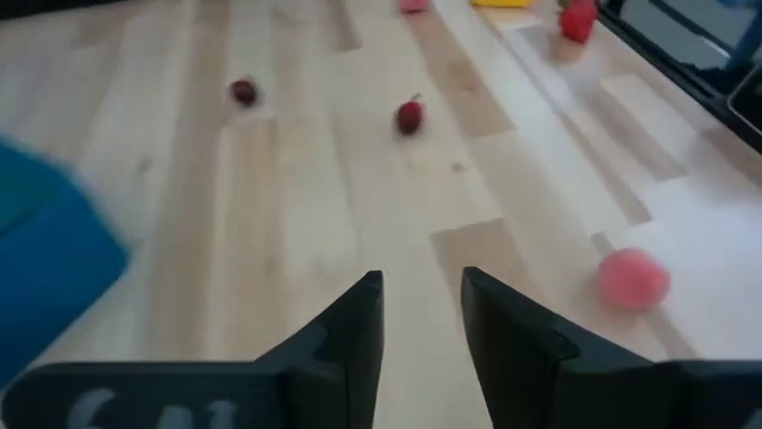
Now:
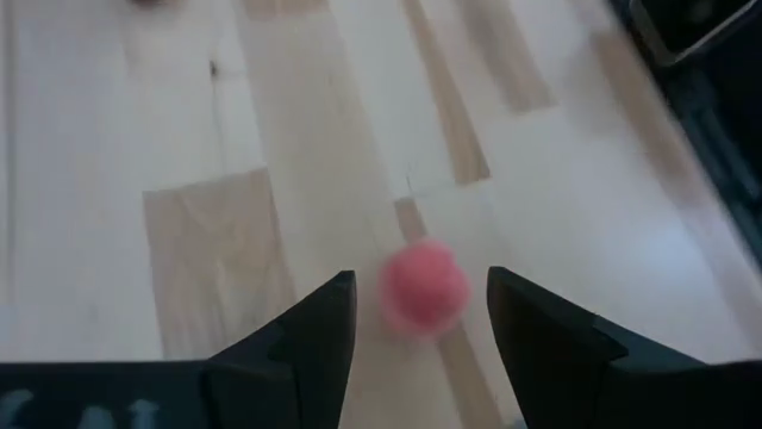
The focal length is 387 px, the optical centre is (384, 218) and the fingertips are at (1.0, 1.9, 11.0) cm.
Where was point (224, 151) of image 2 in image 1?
[473, 210]
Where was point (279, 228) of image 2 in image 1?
[518, 251]
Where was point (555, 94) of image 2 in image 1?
[687, 168]
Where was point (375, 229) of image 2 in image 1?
[580, 251]
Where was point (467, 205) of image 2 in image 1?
[641, 237]
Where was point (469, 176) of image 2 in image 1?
[638, 220]
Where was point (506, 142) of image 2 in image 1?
[659, 199]
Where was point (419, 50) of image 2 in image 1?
[582, 150]
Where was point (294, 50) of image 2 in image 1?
[502, 154]
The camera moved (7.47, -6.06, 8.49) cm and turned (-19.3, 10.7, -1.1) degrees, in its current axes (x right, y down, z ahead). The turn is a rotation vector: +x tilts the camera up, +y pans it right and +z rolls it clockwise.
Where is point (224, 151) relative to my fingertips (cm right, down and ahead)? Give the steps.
In image 1: (473, 210)
Lens distortion: small
With the camera's turn undone = (473, 210) rotated by (19.3, -10.7, 1.1) degrees = (403, 76)
Parallax in x = 403 - 224 = 179 px
Pixels from centre = 403 - 384 = 19 px
Depth = (focal length * move right - pixels from centre * move ahead) / parallax = (387 * 7.47 - 19 * 8.49) / 179 = (2890.89 - 161.31) / 179 = 2729.58 / 179 = 15.2 cm
Right of the camera = (x - centre x) * depth / focal length = (224 - 384) * 15.2 / 387 = -6.3 cm
Down from the camera = (y - centre y) * depth / focal length = (151 - 218) * 15.2 / 387 = -2.6 cm
Offset = (right, down, depth) - fingertips = (-6.3, -2.6, 15.2) - (1.0, 1.9, 11.0) = (-7.3, -4.5, 4.2) cm
Between the fingers? no
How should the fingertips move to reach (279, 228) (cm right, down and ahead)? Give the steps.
In image 1: (518, 251)
Lens distortion: small
With the camera's turn undone = (518, 251) rotated by (19.3, -10.7, 1.1) degrees = (444, 121)
Parallax in x = 444 - 279 = 165 px
Pixels from centre = 444 - 384 = 60 px
Depth = (focal length * move right - pixels from centre * move ahead) / parallax = (387 * 7.47 - 60 * 8.49) / 165 = (2890.89 - 509.4) / 165 = 2381.49 / 165 = 14.4 cm
Right of the camera = (x - centre x) * depth / focal length = (279 - 384) * 14.4 / 387 = -3.9 cm
Down from the camera = (y - centre y) * depth / focal length = (228 - 218) * 14.4 / 387 = 0.4 cm
Offset = (right, down, depth) - fingertips = (-3.9, 0.4, 14.4) - (1.0, 1.9, 11.0) = (-4.9, -1.5, 3.4) cm
Between the fingers? no
